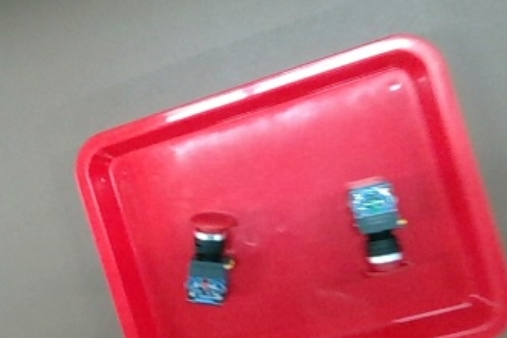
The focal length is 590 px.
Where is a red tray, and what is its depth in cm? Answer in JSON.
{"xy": [271, 153], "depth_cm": 53.8}
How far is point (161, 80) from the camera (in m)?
0.555
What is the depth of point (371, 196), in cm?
49.6
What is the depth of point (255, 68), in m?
0.536
